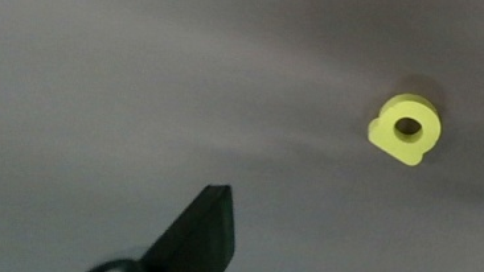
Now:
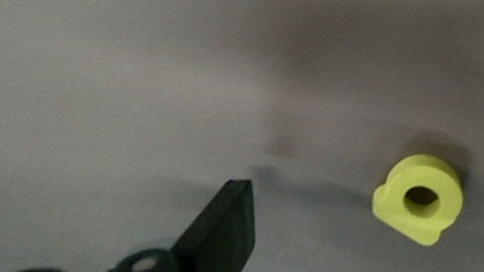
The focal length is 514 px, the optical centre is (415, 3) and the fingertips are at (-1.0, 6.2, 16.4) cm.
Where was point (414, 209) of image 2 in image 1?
[401, 136]
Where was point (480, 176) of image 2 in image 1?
[456, 112]
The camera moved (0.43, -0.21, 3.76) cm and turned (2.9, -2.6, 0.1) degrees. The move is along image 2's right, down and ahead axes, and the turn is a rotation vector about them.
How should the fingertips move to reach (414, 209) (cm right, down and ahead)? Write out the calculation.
In image 1: (401, 136)
Lens distortion: small
Corrected for the turn = (401, 136) rotated by (-2.9, 2.6, -0.1) degrees = (425, 164)
Shift in y = 164 − 209 = -45 px
Pixels from centre = 164 − 3 = 161 px
Depth = (focal length × move down − pixels from centre × move ahead) ÷ shift = (514 × (-0.21) − 161 × 3.76) ÷ (-45) = (-107.94 − 605.36) ÷ (-45) = -713.3 ÷ (-45) = 15.9 cm
Right of the camera = (x − centre x) × depth ÷ focal length = (414 − 415) × 15.9 ÷ 514 = 0.0 cm
Down from the camera = (y − centre y) × depth ÷ focal length = (209 − 3) × 15.9 ÷ 514 = 6.4 cm
From the fingertips = (right, down, depth) − fingertips = (0.0, 6.4, 15.9) − (-1.0, 6.2, 16.4) = (1.0, 0.2, -0.5) cm
Would the fingertips close on that exact spot? yes
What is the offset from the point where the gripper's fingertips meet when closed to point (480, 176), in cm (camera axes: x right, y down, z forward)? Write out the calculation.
In image 1: (456, 112)
Lens distortion: small
Corrected for the turn = (456, 112) rotated by (-2.9, 2.6, -0.1) degrees = (480, 140)
Shift in y = 140 − 176 = -36 px
Pixels from centre = 140 − 3 = 137 px
Depth = (focal length × move down − pixels from centre × move ahead) ÷ shift = (514 × (-0.21) − 137 × 3.76) ÷ (-36) = (-107.94 − 515.12) ÷ (-36) = -623.06 ÷ (-36) = 17.3 cm
Right of the camera = (x − centre x) × depth ÷ focal length = (480 − 415) × 17.3 ÷ 514 = 2.2 cm
Down from the camera = (y − centre y) × depth ÷ focal length = (176 − 3) × 17.3 ÷ 514 = 5.8 cm
From the fingertips = (right, down, depth) − fingertips = (2.2, 5.8, 17.3) − (-1.0, 6.2, 16.4) = (3.2, -0.4, 0.9) cm
Would the fingertips close on that exact spot? maybe
